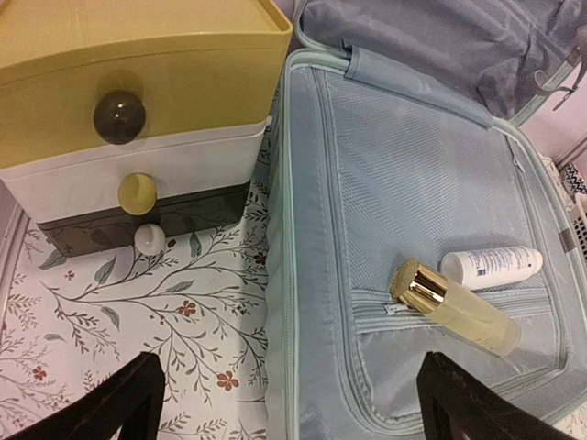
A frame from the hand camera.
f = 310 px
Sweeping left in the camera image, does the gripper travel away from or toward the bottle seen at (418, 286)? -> away from
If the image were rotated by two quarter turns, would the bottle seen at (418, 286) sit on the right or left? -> left
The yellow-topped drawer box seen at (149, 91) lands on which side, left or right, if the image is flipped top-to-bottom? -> left
